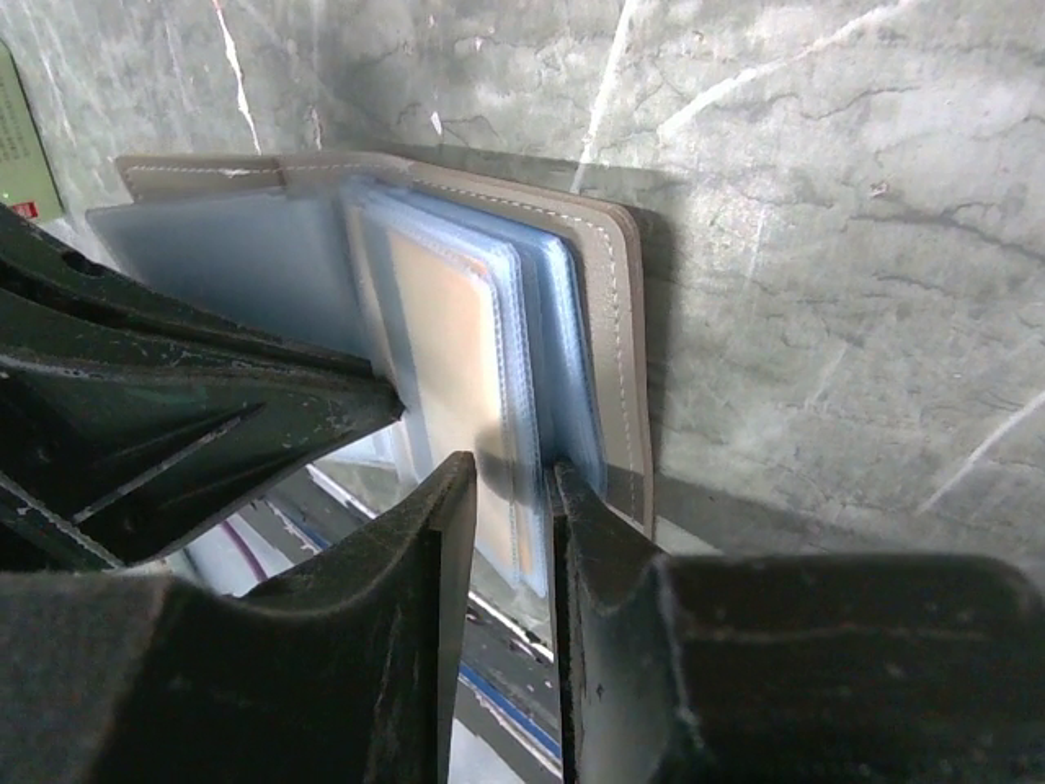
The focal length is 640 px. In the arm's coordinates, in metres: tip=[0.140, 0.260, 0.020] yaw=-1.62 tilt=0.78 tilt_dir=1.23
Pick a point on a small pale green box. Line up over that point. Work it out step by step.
Small pale green box: pixel (26, 183)
Spot straight below the gripper: (521, 459)
Offset right in the picture: about -0.384 m
Offset up in the picture: about -0.031 m (measured in the arm's xy plane; from this camera angle, the point appears above the landing spot)
Picture right, in the arm's axes = (cos(yaw), sin(yaw)) = (cos(-1.62), sin(-1.62)) = (-0.049, -0.999)
Picture up, in the arm's axes = (-sin(yaw), cos(yaw)) = (0.999, -0.049)
Move = offset right * picture right + offset up * picture up = -0.384 * (-0.049, -0.999) + (-0.031) * (0.999, -0.049) = (-0.012, 0.385) m
Goal = tip + move = (0.140, 0.260) + (-0.012, 0.385) = (0.128, 0.645) m
Length of the move = sqrt((-0.012)^2 + 0.385^2) = 0.385 m
Lined up before moving (within 0.02 m)? 0.385 >= 0.02, so no
